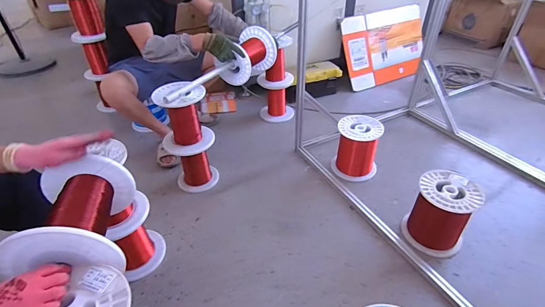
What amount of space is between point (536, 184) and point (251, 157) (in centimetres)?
124.3

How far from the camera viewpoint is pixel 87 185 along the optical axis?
0.685m

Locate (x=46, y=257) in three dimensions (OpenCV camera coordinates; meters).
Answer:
(-0.407, 0.188, 0.539)

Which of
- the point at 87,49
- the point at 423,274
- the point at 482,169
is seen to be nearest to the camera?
the point at 423,274

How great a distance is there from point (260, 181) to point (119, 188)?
2.356ft

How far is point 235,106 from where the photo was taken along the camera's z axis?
191.9cm

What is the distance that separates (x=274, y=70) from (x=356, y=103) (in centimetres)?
69.8

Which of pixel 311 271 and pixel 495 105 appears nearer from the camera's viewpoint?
pixel 311 271

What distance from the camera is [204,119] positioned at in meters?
1.752

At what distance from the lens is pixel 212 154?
1515 millimetres

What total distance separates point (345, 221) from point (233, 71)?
800 mm

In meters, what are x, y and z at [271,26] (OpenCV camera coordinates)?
(-0.005, -0.745, 1.783)

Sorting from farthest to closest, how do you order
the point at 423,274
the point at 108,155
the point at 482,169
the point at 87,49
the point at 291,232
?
the point at 87,49, the point at 482,169, the point at 291,232, the point at 423,274, the point at 108,155

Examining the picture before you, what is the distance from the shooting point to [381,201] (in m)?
1.262

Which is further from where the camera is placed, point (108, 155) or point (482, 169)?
point (482, 169)

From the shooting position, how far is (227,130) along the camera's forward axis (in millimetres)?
1694

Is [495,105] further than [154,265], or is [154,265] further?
[495,105]

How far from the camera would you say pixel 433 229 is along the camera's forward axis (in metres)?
1.062

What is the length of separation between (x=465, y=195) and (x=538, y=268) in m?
0.382

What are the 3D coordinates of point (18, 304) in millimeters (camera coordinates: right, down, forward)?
(-401, 238, 470)

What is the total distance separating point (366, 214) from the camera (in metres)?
1.215

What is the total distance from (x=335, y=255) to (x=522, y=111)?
150.5 cm

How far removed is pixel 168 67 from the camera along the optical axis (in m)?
1.495
